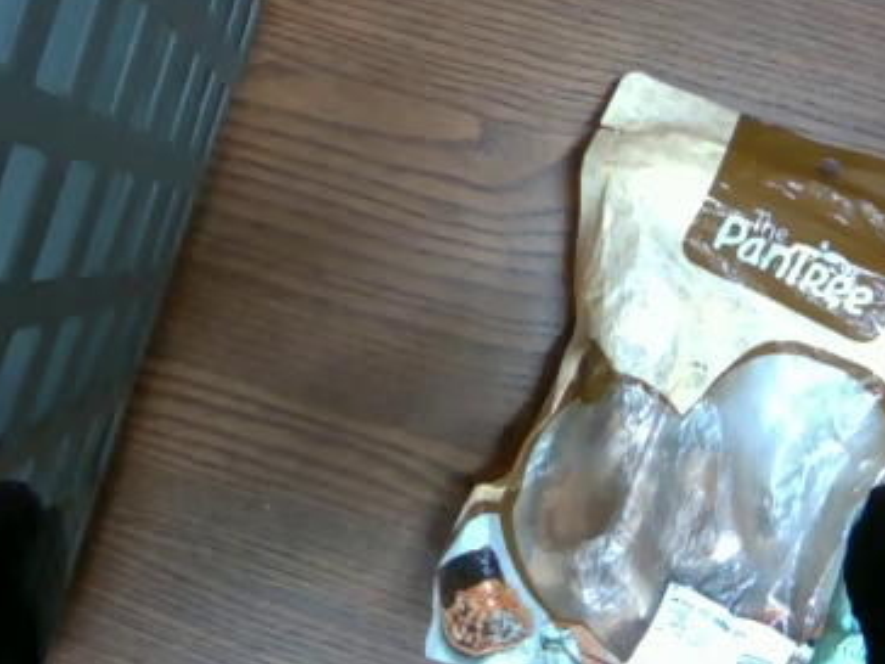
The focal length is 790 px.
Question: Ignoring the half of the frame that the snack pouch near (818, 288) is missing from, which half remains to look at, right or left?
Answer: right

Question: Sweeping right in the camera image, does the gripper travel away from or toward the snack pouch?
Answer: toward

